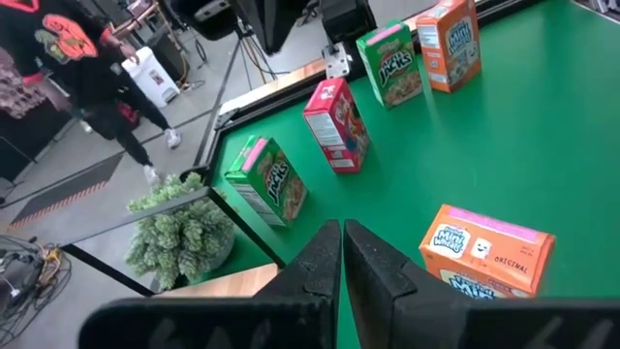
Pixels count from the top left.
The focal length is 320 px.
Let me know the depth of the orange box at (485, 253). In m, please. 0.197m from the camera.
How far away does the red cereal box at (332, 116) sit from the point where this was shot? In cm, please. It's 40.6cm away.
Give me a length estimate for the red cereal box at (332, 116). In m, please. It comes to about 0.135m.
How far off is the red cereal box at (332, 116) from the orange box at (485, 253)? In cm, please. Roughly 25.8cm.
